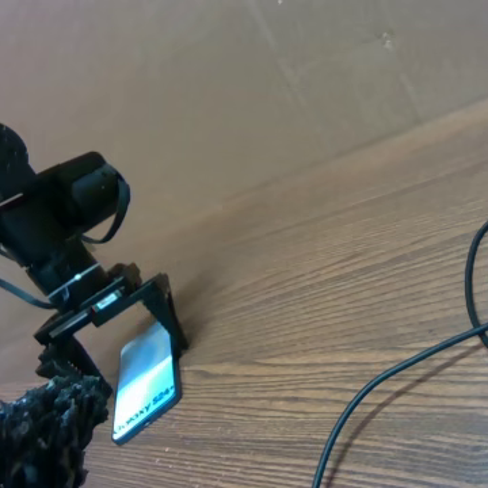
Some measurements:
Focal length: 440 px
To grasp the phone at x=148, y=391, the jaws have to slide left.
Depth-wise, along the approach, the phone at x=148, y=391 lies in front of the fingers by 26cm.
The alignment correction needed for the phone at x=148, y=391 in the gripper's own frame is 15cm to the left and 24cm down.
